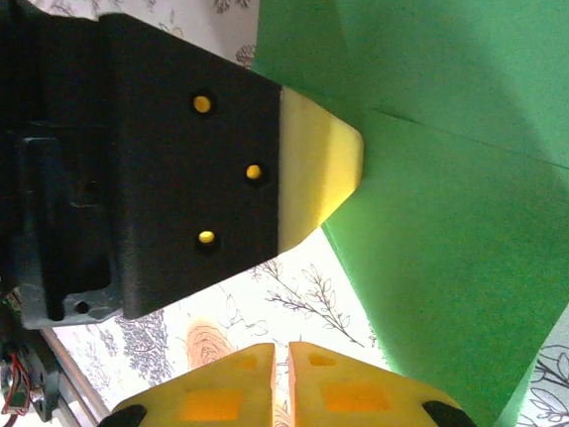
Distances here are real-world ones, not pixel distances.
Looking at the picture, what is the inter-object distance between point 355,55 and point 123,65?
0.215ft

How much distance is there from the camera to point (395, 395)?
0.065 metres

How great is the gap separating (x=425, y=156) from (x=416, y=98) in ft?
0.049

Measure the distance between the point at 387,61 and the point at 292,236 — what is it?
0.055 metres

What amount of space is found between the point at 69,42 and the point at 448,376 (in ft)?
0.387

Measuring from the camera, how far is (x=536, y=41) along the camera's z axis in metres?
0.082

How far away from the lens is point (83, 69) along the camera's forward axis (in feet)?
0.230

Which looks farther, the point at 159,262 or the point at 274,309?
the point at 274,309

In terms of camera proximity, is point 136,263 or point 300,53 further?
point 300,53

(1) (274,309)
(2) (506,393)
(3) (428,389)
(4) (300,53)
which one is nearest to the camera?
(3) (428,389)

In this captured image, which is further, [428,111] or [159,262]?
[428,111]

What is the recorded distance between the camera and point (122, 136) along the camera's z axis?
69 mm

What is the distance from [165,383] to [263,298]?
7.8 centimetres

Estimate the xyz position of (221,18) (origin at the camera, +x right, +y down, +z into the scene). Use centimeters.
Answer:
(-2.3, -7.0, 13.7)

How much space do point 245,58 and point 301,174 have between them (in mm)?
70

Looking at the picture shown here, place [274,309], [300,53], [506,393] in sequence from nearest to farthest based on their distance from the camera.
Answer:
[506,393]
[300,53]
[274,309]

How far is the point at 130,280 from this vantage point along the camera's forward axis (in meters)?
0.076

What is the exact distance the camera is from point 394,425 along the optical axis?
2.28 inches

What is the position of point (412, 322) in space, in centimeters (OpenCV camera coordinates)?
(3.6, 3.1, 10.9)

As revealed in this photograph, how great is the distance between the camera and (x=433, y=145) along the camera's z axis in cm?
9.8

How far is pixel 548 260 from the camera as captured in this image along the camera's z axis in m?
0.086

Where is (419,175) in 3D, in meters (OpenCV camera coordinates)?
(0.035, -0.010, 0.102)

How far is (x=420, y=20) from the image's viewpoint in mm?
95
